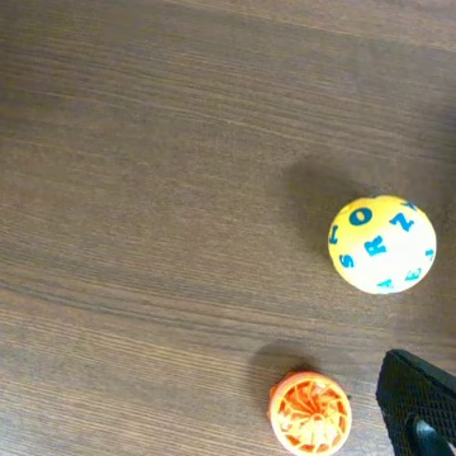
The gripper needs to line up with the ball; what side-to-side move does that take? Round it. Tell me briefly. Looks like 5 inches to the right.
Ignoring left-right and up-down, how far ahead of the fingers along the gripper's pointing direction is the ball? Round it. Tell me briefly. 6 inches more.
